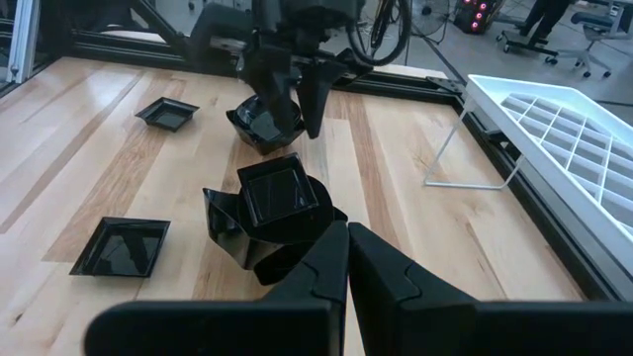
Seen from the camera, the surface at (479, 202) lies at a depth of 43.6 cm.
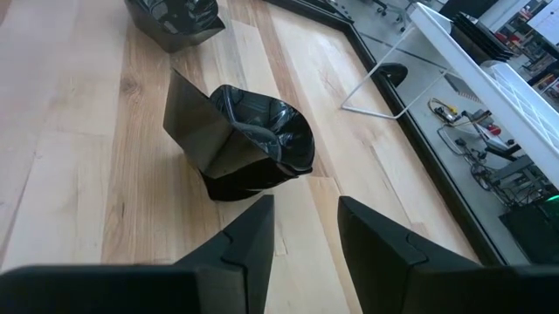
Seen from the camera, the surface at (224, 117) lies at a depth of 15.5 cm.
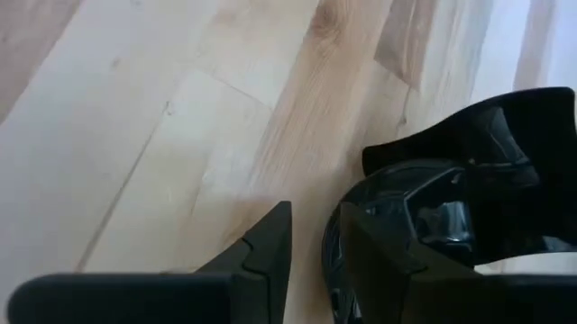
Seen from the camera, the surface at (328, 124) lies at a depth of 15.9 cm.
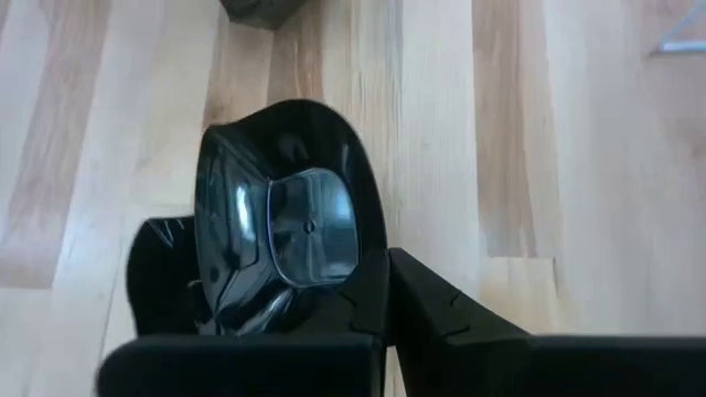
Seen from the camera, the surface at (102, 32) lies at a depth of 26.7 cm.
